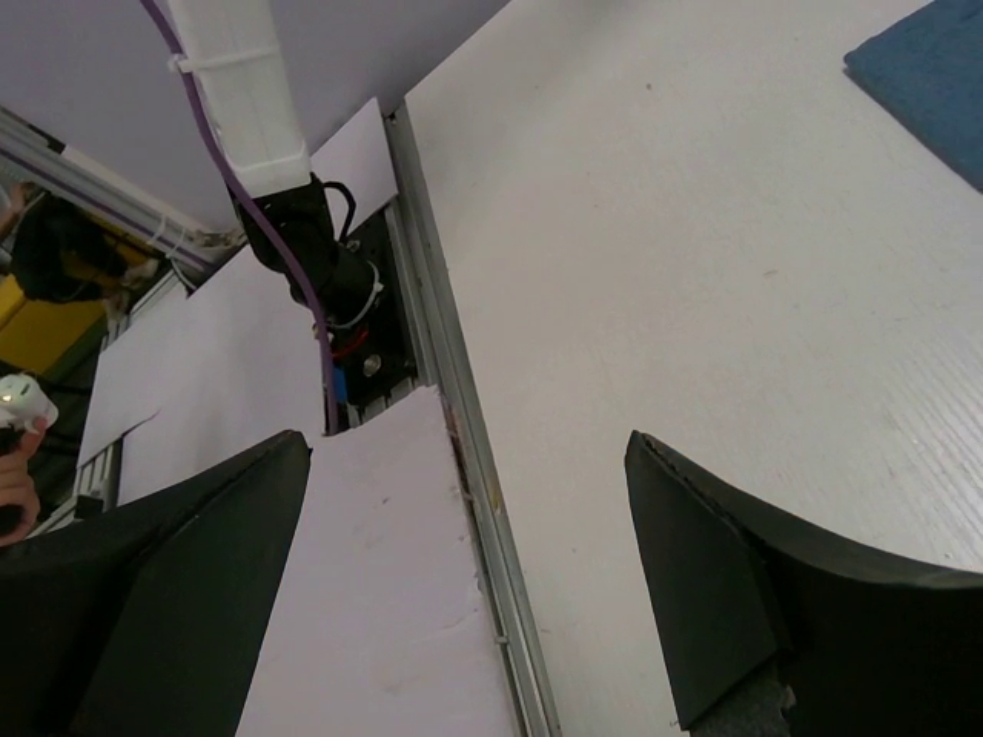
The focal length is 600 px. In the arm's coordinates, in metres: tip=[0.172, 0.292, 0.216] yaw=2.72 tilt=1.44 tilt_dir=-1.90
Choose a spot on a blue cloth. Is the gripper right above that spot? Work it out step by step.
Blue cloth: pixel (919, 68)
Spot straight below the gripper: (710, 581)
Gap right in the image ≈ 0.164 m
Gap up in the image ≈ 0.253 m
Image right, in the arm's axes = (cos(yaw), sin(yaw)) = (cos(2.72), sin(2.72)) = (-0.912, 0.409)
Image up, in the arm's axes = (-sin(yaw), cos(yaw)) = (-0.409, -0.912)
Move = gap right * image right + gap up * image up = 0.164 * (-0.912, 0.409) + 0.253 * (-0.409, -0.912) = (-0.253, -0.164) m
New position = tip + move = (0.172, 0.292) + (-0.253, -0.164) = (-0.081, 0.128) m
Length of the move = sqrt((-0.253)^2 + (-0.164)^2) = 0.302 m
Lined up (within 0.02 m)? 0.302 >= 0.02, so no
